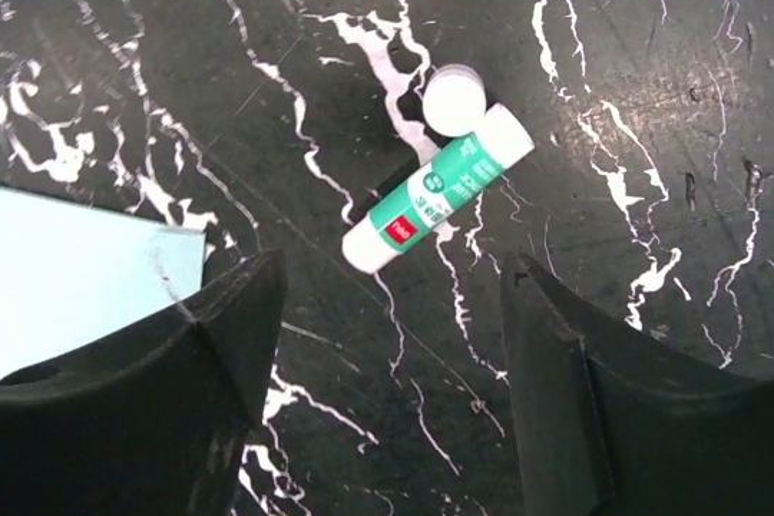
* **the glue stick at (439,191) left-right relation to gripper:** right
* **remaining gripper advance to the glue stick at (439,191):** 5 cm
